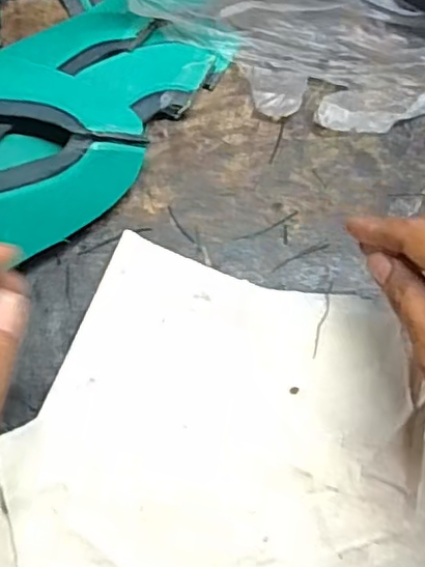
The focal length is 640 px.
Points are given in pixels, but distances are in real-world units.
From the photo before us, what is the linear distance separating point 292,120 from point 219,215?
8.9cm

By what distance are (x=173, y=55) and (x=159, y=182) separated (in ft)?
0.289

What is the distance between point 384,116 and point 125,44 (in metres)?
0.184

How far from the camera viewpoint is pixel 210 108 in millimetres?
442

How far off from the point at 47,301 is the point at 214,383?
4.41 inches

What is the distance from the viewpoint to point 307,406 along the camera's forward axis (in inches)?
14.46

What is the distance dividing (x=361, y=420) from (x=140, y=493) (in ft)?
0.402

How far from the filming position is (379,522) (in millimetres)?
354

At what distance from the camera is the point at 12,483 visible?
33.3 cm

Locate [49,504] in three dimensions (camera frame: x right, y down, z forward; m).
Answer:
(-0.083, 0.108, 0.332)

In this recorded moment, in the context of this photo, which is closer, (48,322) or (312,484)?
(312,484)

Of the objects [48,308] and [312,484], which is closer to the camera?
[312,484]

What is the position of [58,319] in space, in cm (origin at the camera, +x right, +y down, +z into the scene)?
(-9.5, 2.1, 38.9)

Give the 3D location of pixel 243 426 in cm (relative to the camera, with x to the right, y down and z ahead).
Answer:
(1.4, 7.3, 36.1)

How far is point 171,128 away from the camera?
0.435 metres

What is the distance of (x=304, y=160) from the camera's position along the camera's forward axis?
439mm

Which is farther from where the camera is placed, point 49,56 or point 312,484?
point 49,56

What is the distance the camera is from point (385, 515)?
13.98 inches

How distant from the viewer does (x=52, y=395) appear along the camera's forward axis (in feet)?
1.163

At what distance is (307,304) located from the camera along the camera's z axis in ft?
1.258

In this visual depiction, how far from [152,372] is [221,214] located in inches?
4.57
